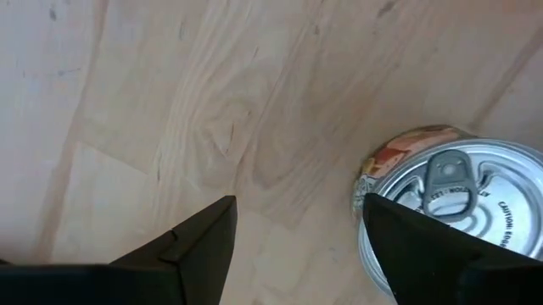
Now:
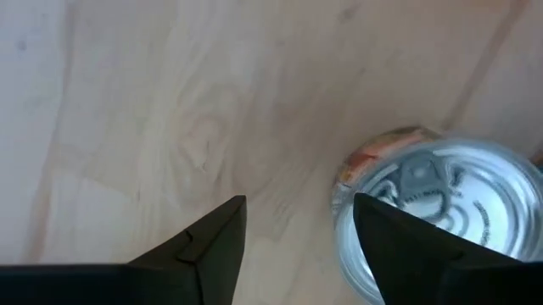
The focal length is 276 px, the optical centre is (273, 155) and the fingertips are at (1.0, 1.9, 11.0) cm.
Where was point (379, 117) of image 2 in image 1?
[408, 113]
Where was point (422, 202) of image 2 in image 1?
[447, 199]
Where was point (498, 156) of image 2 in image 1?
[527, 157]
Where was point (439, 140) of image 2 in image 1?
[470, 138]
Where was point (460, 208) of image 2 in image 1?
[484, 208]
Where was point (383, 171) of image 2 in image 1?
[411, 166]
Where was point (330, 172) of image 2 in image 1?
[354, 164]
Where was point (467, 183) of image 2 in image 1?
[494, 183]
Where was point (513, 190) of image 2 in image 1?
[539, 193]
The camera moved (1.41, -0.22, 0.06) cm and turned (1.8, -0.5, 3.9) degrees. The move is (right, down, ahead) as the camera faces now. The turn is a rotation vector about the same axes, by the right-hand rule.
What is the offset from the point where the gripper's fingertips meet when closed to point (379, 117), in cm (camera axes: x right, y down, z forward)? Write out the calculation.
Match in image 1: (408, 113)
Lens distortion: small
Corrected for the turn = (408, 113) rotated by (-1.8, 0.5, -3.9) degrees = (407, 113)
Shift in x = 407 − 379 = 28 px
Pixels from centre = 407 − 273 = 134 px
Depth = (focal length × move right − pixels from centre × move ahead) / shift = (276 × 1.41 − 134 × 0.06) / 28 = (389.16 − 8.04) / 28 = 381.12 / 28 = 13.6 cm
Right of the camera = (x − centre x) × depth / focal length = (379 − 273) × 13.6 / 276 = 5.2 cm
Down from the camera = (y − centre y) × depth / focal length = (117 − 155) × 13.6 / 276 = -1.9 cm
Offset = (right, down, depth) − fingertips = (5.2, -1.9, 13.6) − (1.0, 1.9, 11.0) = (4.2, -3.8, 2.6) cm
If I closed now, would that point be between the fingertips? no
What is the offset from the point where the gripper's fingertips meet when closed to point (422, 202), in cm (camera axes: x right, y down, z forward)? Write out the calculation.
Match in image 1: (447, 199)
Lens distortion: small
Corrected for the turn = (447, 199) rotated by (-1.8, 0.5, -3.9) degrees = (454, 196)
Shift in x = 454 − 422 = 32 px
Pixels from centre = 454 − 273 = 181 px
Depth = (focal length × move right − pixels from centre × move ahead) / shift = (276 × 1.41 − 181 × 0.06) / 32 = (389.16 − 10.86) / 32 = 378.3 / 32 = 11.8 cm
Right of the camera = (x − centre x) × depth / focal length = (422 − 273) × 11.8 / 276 = 6.4 cm
Down from the camera = (y − centre y) × depth / focal length = (202 − 155) × 11.8 / 276 = 2.0 cm
Offset = (right, down, depth) − fingertips = (6.4, 2.0, 11.8) − (1.0, 1.9, 11.0) = (5.4, 0.1, 0.8) cm
If I closed now, would that point be between the fingertips? no
